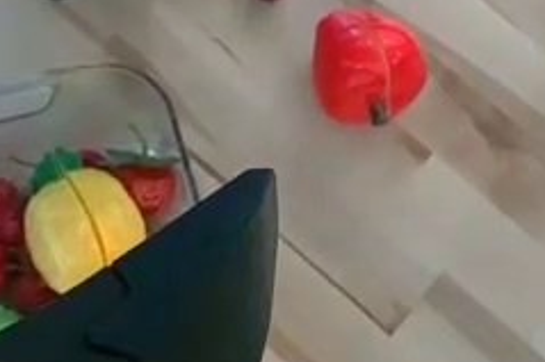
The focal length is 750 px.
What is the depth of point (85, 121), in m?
0.396
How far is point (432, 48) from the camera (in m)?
0.424
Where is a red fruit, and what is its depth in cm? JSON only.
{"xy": [370, 64], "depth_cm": 36.8}
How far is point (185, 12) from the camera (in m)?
0.417
